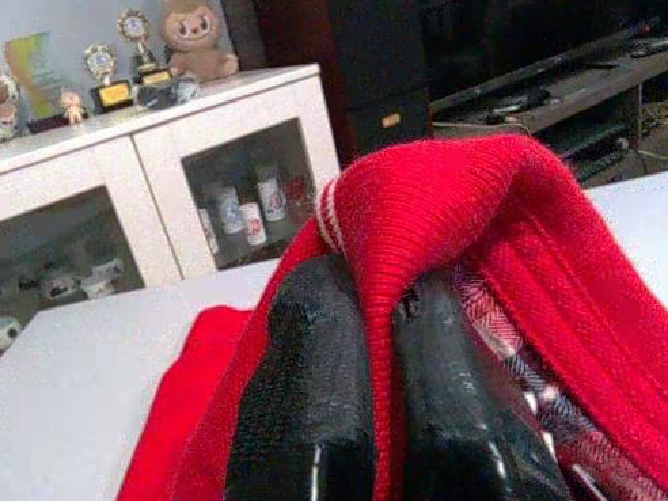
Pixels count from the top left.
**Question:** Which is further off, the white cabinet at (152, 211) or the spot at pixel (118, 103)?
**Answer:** That's the spot at pixel (118, 103).

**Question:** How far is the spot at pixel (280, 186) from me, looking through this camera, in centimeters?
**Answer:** The depth is 112.7 centimeters.

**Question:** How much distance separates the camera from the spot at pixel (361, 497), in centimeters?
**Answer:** It's 6.1 centimeters away.

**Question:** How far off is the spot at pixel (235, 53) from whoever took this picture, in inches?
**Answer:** Depth: 51.5 inches.

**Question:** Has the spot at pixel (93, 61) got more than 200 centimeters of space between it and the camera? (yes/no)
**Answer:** no

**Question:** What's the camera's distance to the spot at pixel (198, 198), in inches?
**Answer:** It's 40.6 inches away.

